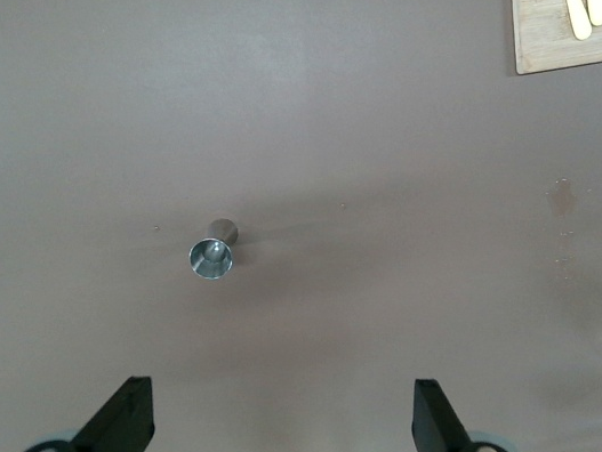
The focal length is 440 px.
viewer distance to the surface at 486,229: 63 centimetres
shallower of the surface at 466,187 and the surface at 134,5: the surface at 134,5
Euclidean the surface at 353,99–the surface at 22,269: 50 centimetres
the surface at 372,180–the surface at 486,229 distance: 18 centimetres
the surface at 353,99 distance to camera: 58 centimetres
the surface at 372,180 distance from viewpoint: 61 centimetres
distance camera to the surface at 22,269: 61 centimetres
